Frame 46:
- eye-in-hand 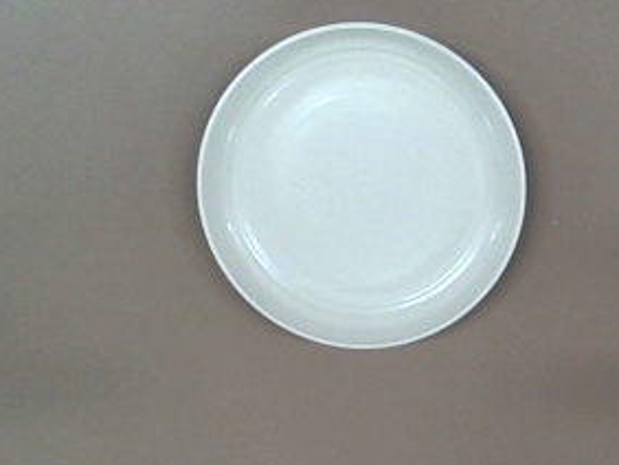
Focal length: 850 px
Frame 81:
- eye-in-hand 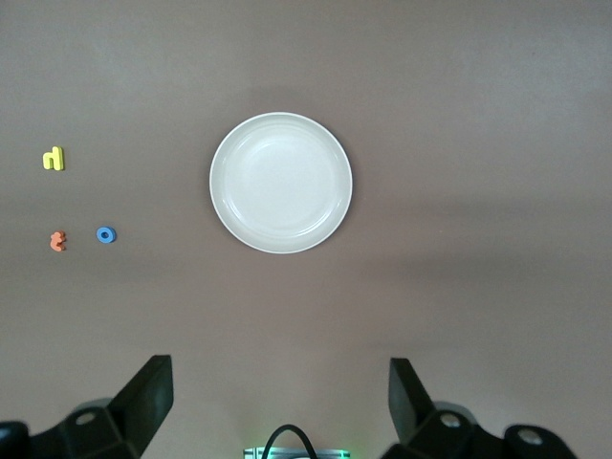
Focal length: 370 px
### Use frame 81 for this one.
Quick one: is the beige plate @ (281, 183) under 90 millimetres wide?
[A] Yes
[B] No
B

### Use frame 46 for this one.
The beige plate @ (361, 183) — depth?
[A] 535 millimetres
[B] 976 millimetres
A

